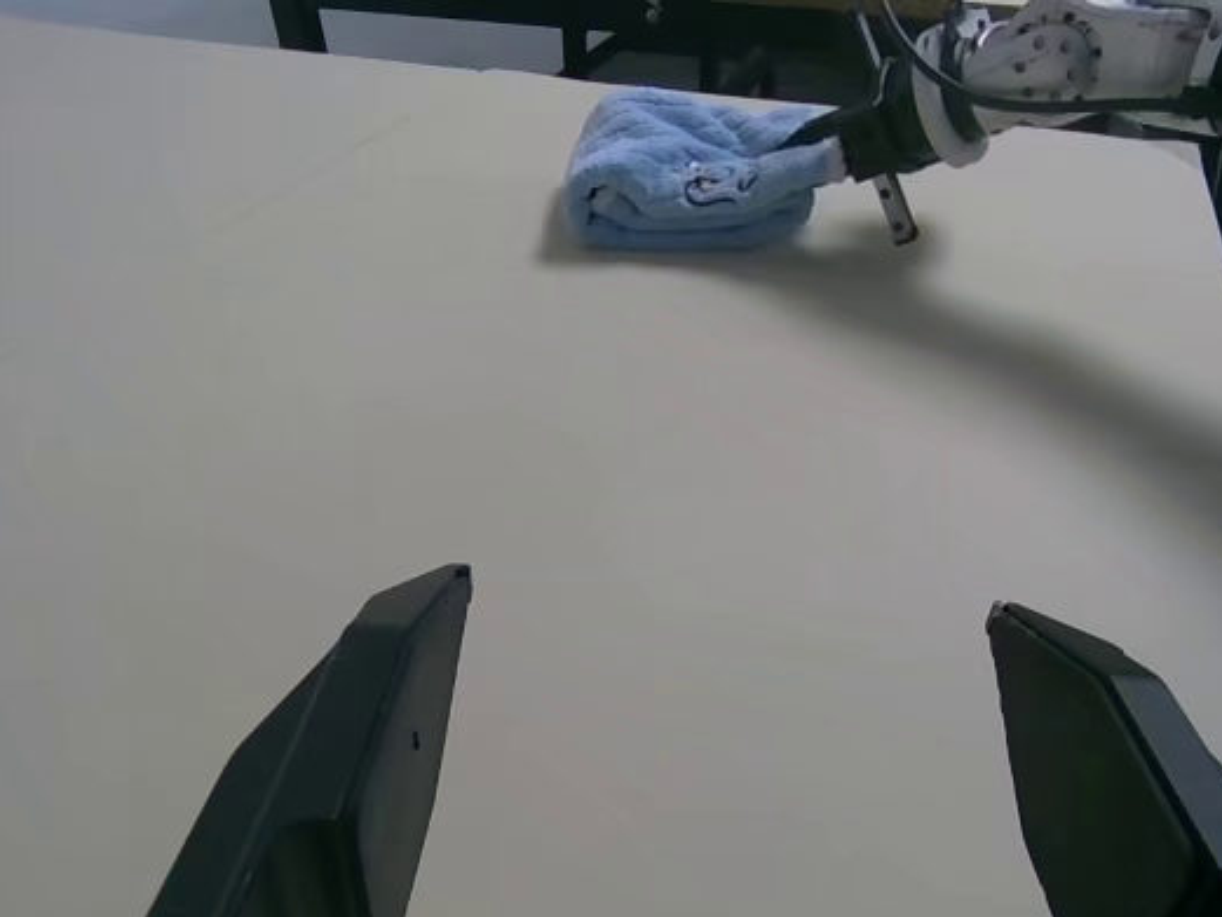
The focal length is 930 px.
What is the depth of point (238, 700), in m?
0.293
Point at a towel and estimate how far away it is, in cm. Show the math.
Location: (679, 170)
Opposite edges: (568, 170), (843, 170)
Apparent size = 843 - 568 = 275 px
Actual size ≈ 15.1 cm
Depth = focal length * actual size / apparent size = 930 * 15.1 / 275 = 51.1 cm
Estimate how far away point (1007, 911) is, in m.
0.242
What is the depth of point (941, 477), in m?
0.377
